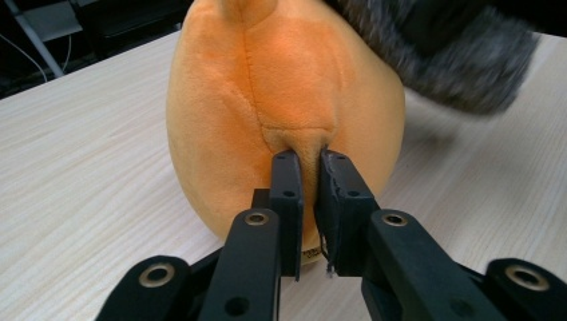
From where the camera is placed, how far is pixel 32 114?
302 millimetres

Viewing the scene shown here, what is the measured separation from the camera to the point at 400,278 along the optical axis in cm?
5.4

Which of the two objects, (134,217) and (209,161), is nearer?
(209,161)

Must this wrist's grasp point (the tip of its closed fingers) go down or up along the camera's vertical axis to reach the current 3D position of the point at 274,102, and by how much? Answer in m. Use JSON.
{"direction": "up", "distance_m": 0.026}

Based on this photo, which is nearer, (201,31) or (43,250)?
(201,31)

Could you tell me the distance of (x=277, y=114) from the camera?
0.306ft

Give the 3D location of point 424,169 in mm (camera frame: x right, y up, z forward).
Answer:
(101, -6, 207)

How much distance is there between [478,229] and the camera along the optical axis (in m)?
0.172

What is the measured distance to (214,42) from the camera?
9.3cm

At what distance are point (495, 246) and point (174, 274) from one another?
178 millimetres

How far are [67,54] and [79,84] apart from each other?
1.867 m

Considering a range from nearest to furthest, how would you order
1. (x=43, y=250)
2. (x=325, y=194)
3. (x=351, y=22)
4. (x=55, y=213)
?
(x=325, y=194) → (x=351, y=22) → (x=43, y=250) → (x=55, y=213)

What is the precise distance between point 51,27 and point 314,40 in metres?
2.104

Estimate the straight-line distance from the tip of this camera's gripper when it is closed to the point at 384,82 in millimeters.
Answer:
59

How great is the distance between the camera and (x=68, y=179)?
227mm

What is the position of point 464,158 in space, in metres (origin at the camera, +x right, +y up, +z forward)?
(0.133, 0.002, 0.212)

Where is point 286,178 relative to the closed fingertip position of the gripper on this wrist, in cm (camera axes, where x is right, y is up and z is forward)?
(-0.9, 0.2, -3.1)

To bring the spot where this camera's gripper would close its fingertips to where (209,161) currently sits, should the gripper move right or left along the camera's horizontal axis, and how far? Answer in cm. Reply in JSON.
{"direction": "left", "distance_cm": 3.6}

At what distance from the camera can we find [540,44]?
12.57 inches

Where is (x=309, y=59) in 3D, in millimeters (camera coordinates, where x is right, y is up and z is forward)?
(8, 33, 93)

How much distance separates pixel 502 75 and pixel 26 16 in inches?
83.23

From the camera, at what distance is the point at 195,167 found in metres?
0.106

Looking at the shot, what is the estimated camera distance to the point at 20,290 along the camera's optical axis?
0.165m

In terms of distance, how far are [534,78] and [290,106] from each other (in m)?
0.306

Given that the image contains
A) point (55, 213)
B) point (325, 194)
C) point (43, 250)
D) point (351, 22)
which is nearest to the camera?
point (325, 194)

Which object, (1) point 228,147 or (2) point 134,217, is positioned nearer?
(1) point 228,147

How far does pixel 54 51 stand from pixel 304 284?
218.1 centimetres
